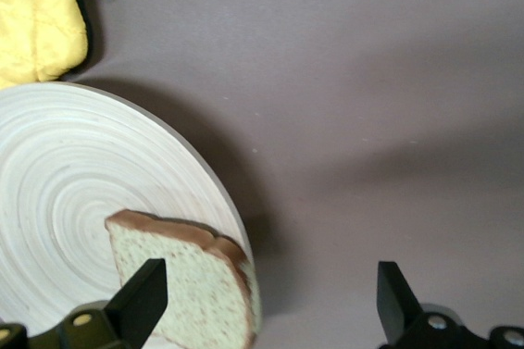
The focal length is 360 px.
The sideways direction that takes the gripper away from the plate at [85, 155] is right.
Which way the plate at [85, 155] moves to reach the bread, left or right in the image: right.
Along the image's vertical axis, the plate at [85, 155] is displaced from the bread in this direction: up.
